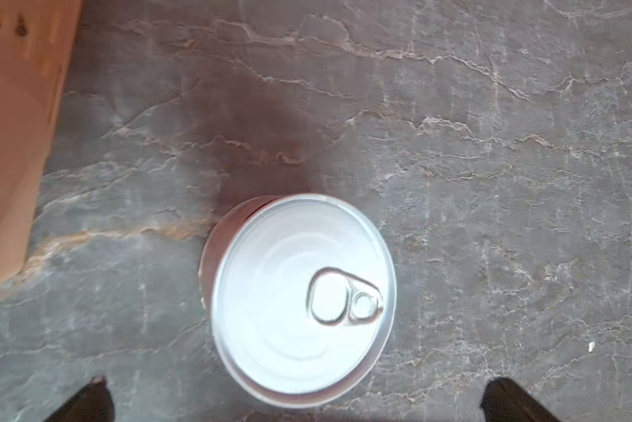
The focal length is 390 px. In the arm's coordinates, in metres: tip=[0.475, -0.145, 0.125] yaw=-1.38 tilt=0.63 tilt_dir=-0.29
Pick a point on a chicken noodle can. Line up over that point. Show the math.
Chicken noodle can: at (296, 268)
Going straight down, the gripper lands at: (254, 338)
Gap right in the image ≈ 0.017 m
Gap up in the image ≈ 0.023 m
Image right, in the arm's axes = (cos(yaw), sin(yaw)) = (cos(-1.38), sin(-1.38)) = (0.190, -0.982)
Image up, in the arm's axes = (-sin(yaw), cos(yaw)) = (0.982, 0.190)
Move = gap right × image right + gap up × image up = 0.017 × (0.190, -0.982) + 0.023 × (0.982, 0.190) = (0.026, -0.012) m
Goal = tip + move = (0.475, -0.145) + (0.026, -0.012) = (0.501, -0.157) m
Distance to move = √(0.026² + (-0.012)²) = 0.029 m
Lined up already (within 0.02 m)? 0.029 ≥ 0.02, so no
